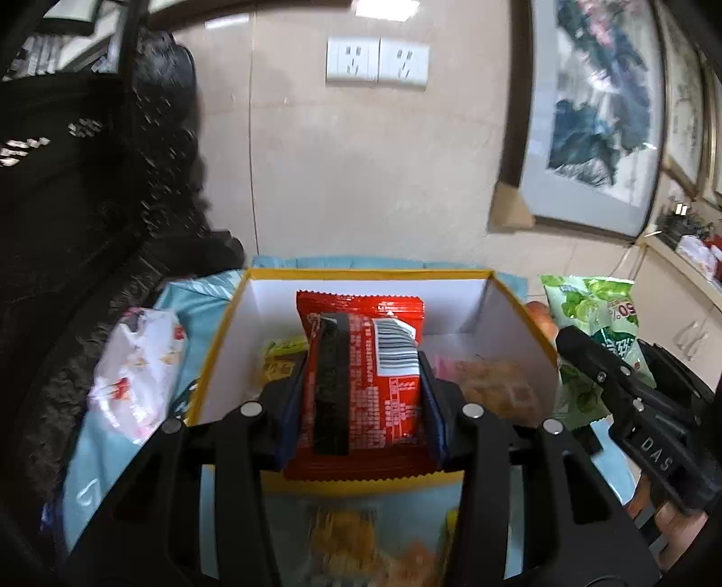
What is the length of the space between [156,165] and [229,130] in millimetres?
142

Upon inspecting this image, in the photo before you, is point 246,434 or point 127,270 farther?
point 127,270

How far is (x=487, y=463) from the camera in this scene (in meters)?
0.05

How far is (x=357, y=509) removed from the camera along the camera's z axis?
199 mm

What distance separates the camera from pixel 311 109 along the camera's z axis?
39.0cm

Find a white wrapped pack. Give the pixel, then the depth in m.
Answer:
(136, 366), 0.234 m

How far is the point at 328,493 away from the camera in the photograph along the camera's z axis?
0.690 ft

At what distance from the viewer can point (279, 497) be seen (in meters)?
0.20

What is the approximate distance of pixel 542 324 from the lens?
13.56 inches

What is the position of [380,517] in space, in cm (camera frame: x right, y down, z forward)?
(1.9, 21.4, 19.2)

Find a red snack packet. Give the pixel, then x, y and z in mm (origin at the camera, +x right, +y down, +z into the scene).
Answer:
(361, 361), at (1, 28, 101)

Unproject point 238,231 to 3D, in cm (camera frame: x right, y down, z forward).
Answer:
(-23.5, -10.9, 49.6)

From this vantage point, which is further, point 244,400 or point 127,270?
point 127,270

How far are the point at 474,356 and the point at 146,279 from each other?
1.779ft

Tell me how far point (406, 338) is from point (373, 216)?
427mm

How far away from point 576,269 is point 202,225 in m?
0.93

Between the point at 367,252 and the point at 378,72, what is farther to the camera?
the point at 367,252

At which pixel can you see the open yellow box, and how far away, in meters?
(217,343), 0.219 meters

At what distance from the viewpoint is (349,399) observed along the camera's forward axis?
9.2 cm

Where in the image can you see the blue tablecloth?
(86,470)

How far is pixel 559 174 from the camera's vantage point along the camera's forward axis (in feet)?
1.47
